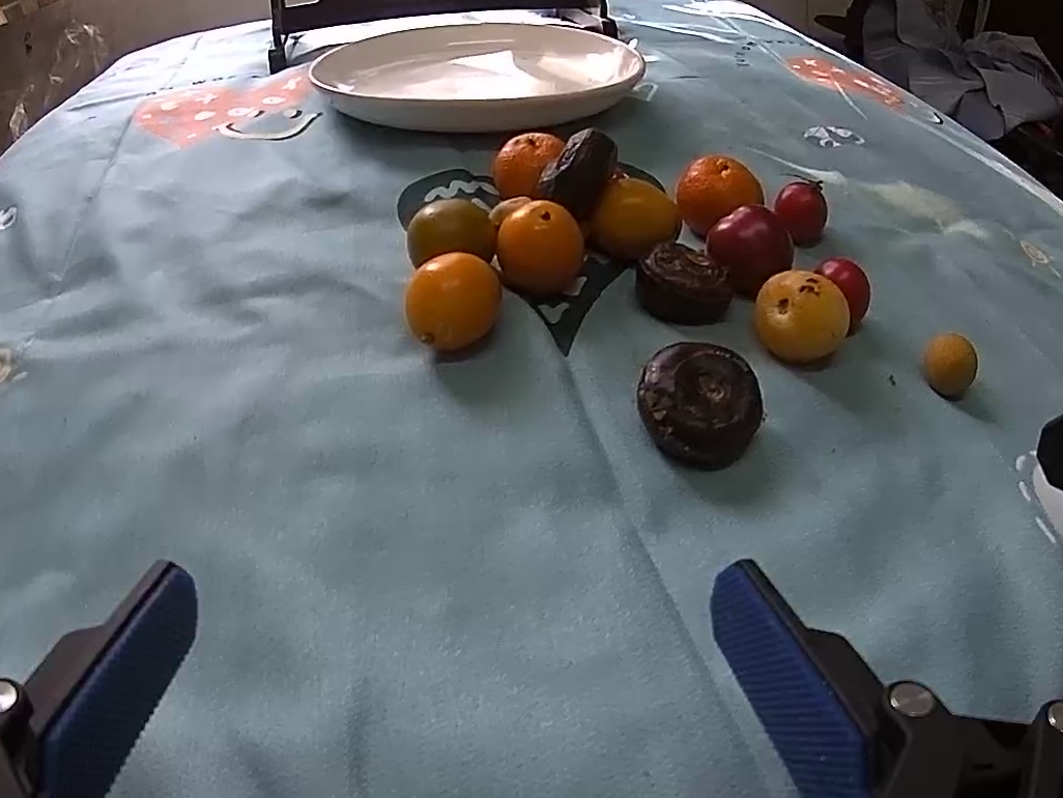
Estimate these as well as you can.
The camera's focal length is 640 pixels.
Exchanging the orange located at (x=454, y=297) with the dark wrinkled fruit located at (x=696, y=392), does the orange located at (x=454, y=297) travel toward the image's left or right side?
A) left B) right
B)
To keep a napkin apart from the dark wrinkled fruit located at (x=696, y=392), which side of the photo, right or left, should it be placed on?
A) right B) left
B)
